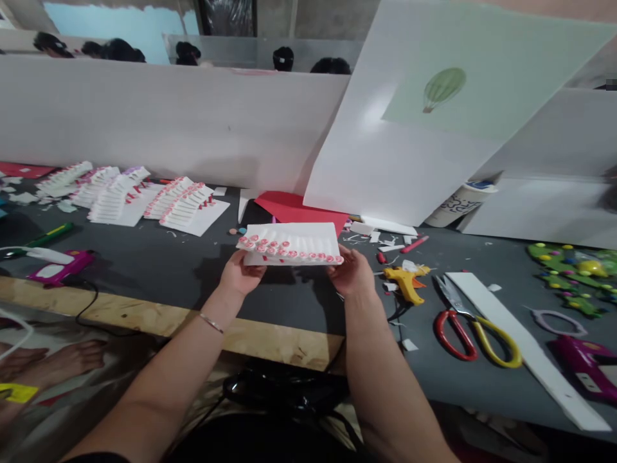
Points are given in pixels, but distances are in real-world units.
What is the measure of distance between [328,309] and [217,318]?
0.217 metres

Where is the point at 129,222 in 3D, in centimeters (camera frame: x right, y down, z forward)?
(-50.3, -3.6, 48.8)

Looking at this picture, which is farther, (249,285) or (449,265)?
(449,265)

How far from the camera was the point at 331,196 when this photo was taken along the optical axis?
0.617 meters

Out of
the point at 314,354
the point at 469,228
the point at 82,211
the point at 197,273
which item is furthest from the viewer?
the point at 469,228

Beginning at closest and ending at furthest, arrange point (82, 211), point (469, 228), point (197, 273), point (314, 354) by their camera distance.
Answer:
point (314, 354) → point (197, 273) → point (82, 211) → point (469, 228)

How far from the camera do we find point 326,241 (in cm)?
40.4

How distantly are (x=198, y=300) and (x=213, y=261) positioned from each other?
12.4cm

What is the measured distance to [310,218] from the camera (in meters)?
0.619

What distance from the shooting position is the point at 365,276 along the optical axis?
394mm

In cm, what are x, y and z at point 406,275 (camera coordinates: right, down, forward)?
(21.2, 12.9, 49.6)

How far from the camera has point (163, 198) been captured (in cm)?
55.2

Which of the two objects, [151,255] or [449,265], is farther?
[449,265]

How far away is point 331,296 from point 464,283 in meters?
0.322

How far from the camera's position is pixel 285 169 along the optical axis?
2.128 ft

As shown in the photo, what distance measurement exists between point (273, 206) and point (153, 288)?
1.399 ft

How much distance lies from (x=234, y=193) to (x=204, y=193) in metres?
0.146

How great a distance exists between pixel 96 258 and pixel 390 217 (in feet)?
2.619

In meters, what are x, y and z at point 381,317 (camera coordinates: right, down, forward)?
(0.116, 0.189, 0.358)

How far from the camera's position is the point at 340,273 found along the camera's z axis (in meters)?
0.437

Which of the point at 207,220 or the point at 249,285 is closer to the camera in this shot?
the point at 249,285

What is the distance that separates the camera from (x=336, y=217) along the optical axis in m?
0.642

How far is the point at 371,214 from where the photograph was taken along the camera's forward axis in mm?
660
